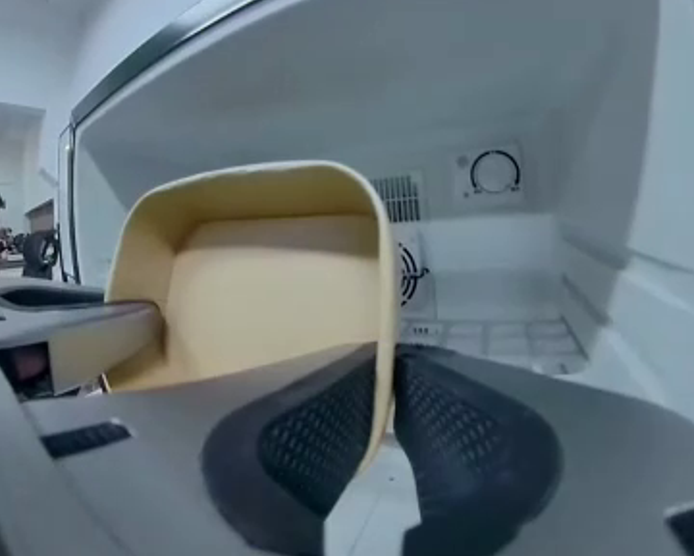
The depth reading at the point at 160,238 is 0.17m.
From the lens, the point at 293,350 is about 0.15m away.
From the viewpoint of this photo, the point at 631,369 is 0.10m away.
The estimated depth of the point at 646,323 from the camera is 0.09m.
